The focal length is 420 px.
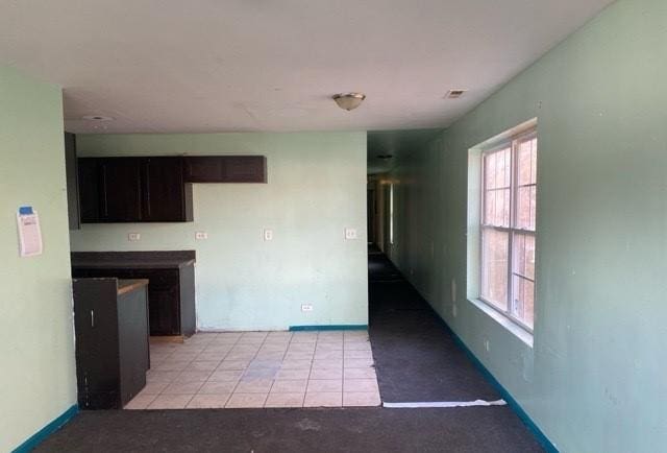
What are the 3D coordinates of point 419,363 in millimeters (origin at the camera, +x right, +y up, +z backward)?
(780, -1242, -3768)

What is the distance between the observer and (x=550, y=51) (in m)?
2.25

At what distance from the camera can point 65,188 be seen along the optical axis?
2900mm

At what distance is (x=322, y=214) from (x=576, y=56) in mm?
3163

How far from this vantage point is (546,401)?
2381 millimetres

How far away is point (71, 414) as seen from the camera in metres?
2.89

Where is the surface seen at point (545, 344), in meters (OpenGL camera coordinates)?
(1.22, -0.68, -2.39)

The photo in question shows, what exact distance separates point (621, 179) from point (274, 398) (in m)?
2.62

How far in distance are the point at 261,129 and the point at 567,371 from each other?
143 inches

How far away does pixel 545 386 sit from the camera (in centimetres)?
239

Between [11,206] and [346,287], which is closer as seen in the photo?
[11,206]

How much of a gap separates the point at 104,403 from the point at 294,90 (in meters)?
2.62

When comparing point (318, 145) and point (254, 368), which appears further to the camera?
point (318, 145)

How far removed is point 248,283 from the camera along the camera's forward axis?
15.9ft

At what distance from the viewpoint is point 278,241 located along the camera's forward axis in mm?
4836

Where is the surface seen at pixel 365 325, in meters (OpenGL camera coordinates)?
(0.37, -1.16, -4.89)

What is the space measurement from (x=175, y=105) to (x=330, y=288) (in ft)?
8.46

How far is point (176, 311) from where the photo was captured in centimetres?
442

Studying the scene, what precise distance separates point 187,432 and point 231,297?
88.3 inches

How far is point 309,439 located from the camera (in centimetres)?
256

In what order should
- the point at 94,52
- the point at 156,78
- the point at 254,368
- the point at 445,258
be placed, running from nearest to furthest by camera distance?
the point at 94,52, the point at 156,78, the point at 254,368, the point at 445,258

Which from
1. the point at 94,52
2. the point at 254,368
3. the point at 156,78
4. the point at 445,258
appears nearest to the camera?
the point at 94,52

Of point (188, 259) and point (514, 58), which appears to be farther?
point (188, 259)
